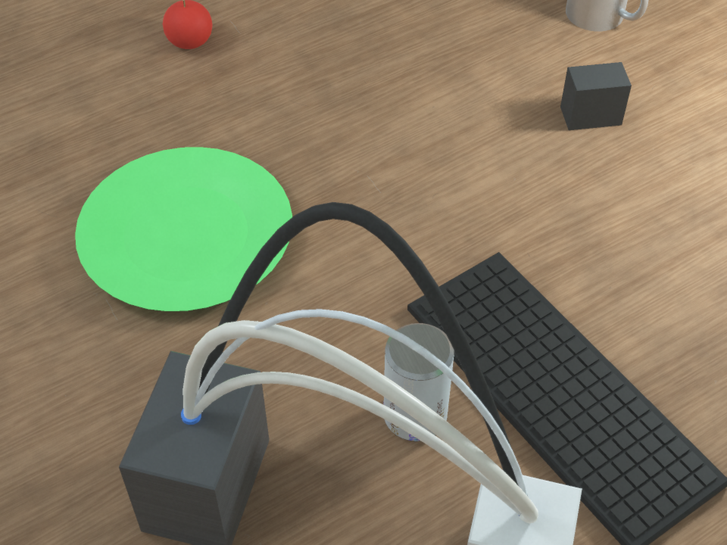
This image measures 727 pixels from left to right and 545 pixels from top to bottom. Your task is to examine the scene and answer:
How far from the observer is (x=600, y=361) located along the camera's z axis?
1.212 meters

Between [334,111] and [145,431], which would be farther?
[334,111]

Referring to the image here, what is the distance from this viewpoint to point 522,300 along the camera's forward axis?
49.68 inches

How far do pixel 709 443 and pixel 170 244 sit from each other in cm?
63.2

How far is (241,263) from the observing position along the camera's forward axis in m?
1.305

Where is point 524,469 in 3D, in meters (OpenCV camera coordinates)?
(0.162, 0.198, 1.151)

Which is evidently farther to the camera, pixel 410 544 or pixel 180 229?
pixel 180 229

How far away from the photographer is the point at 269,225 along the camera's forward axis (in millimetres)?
1335

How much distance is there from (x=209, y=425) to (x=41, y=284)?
372 millimetres

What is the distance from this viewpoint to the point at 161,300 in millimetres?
1263

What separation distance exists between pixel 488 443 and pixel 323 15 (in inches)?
27.60

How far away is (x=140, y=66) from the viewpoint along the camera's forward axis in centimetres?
152.3

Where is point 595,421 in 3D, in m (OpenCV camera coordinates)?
(0.237, 0.153, 1.169)

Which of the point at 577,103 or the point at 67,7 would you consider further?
the point at 67,7

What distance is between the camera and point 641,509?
1109mm

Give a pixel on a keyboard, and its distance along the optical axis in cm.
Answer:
(576, 406), 117.7 cm

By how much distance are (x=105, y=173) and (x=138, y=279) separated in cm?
18.2

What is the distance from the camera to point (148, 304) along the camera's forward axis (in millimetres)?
1257
